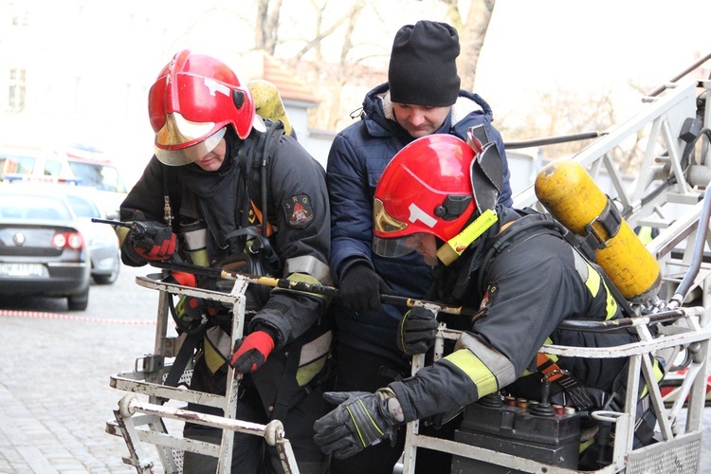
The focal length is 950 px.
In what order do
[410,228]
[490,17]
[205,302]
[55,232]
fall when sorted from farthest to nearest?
[490,17] > [55,232] > [205,302] > [410,228]

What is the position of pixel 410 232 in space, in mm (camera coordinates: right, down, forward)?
(184, -14, 3172)

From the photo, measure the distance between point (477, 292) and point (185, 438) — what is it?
1243 mm

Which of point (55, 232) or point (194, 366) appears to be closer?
point (194, 366)

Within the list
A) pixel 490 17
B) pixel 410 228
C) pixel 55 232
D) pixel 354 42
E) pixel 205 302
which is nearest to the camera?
pixel 410 228

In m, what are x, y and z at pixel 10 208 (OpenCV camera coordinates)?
(-4.55, -0.38, 12.59)

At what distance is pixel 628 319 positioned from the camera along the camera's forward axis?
311 cm

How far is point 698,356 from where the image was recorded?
148 inches

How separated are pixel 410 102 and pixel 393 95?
0.08 metres

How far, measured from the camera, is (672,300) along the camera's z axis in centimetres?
384

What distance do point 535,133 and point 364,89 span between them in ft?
17.7

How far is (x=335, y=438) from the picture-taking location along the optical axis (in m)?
2.86

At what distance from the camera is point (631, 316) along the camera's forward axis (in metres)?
3.49

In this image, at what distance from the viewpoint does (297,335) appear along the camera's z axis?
3.57m

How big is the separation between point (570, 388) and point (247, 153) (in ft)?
4.98

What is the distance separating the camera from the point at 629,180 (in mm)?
16375

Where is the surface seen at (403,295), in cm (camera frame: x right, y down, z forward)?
(18, 22, 368)

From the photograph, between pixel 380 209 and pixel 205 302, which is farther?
pixel 205 302

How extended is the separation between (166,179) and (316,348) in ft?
3.11

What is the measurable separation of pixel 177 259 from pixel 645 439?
6.39 feet

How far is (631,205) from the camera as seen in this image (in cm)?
625

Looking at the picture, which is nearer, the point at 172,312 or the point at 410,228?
the point at 410,228

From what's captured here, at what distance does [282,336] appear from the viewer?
3.48 m
